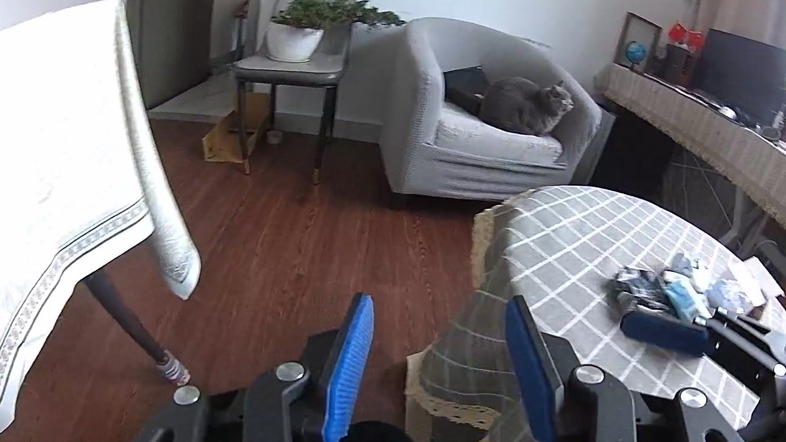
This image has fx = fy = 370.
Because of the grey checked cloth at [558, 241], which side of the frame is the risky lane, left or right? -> right
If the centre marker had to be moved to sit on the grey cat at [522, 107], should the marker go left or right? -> right
